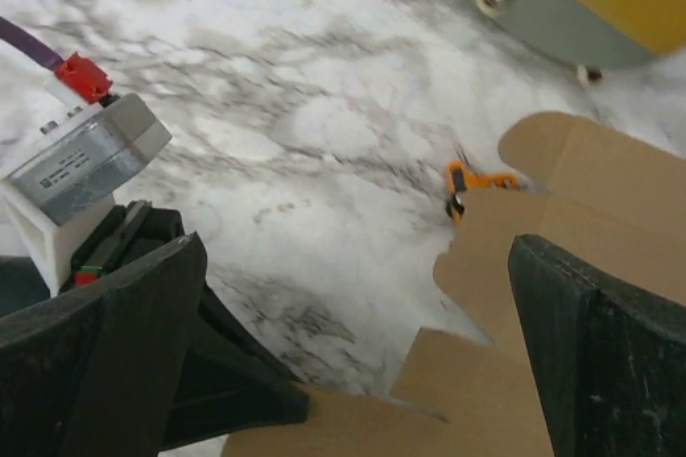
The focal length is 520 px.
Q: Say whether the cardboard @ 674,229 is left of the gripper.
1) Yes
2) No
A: 2)
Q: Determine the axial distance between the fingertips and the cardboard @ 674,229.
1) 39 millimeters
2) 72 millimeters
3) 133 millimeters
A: 2)
